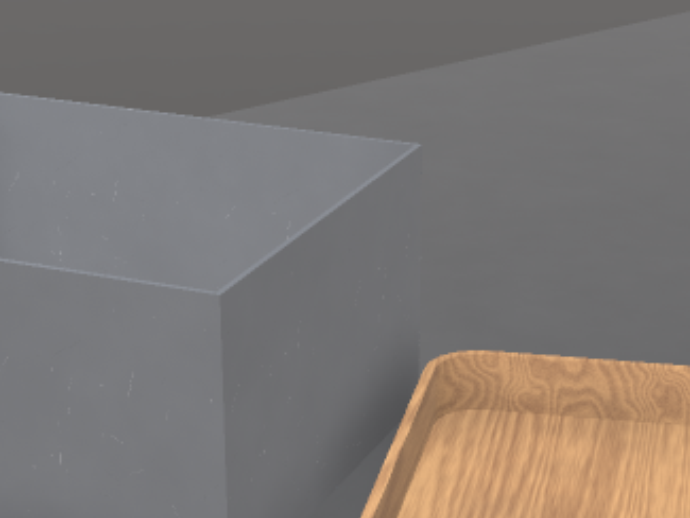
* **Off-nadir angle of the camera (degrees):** 70°
